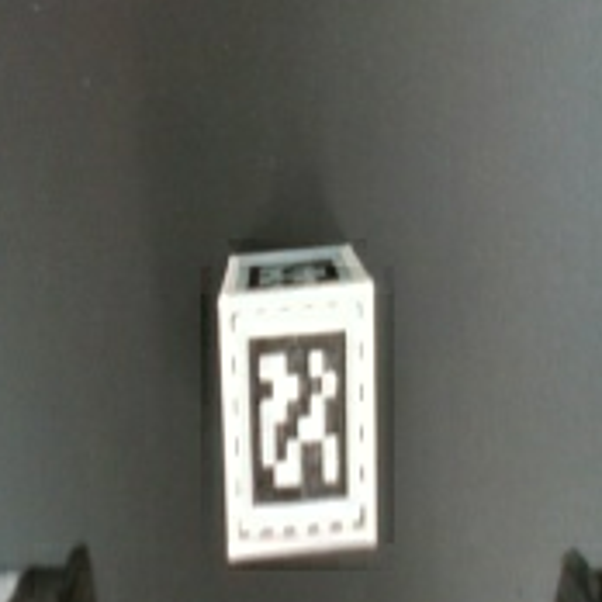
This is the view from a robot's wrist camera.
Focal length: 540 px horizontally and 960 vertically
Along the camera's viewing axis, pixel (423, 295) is 0.141 m out.
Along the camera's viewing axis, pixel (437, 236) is 0.140 m out.
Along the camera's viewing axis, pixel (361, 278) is 0.113 m out.
